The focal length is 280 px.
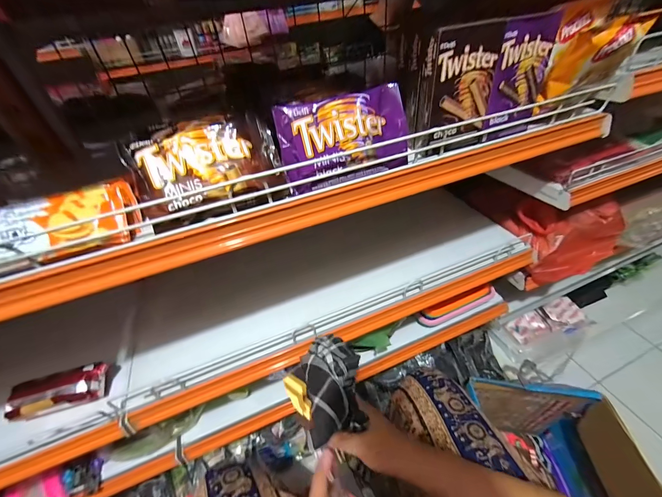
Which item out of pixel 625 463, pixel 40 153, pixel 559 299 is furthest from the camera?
pixel 559 299

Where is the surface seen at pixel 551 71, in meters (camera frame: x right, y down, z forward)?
(0.300, -0.240, 0.385)

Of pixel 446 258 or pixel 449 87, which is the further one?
pixel 446 258

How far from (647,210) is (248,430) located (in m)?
1.164

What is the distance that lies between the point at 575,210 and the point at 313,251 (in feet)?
2.166

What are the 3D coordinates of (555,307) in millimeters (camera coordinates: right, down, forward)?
(777, 204, 980)

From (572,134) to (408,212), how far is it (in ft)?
1.358

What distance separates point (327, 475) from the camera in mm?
335

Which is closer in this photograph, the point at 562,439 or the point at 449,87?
the point at 449,87

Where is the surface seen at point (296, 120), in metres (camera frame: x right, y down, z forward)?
(-0.038, -0.141, 0.311)

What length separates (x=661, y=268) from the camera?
1157 millimetres

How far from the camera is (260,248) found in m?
0.837

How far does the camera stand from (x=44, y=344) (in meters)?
0.912

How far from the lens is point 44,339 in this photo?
91.3cm

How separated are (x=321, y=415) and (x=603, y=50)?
553 millimetres

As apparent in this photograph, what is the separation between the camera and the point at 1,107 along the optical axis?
1.438 ft

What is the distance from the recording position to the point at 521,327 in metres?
0.956

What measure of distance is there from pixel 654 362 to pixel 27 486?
5.916ft

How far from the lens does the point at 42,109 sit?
0.472 meters

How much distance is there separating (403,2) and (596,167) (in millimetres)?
692

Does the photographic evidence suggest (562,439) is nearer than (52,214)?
No

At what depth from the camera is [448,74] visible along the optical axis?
33.0cm

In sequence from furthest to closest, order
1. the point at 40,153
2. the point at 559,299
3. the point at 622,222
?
the point at 559,299, the point at 622,222, the point at 40,153
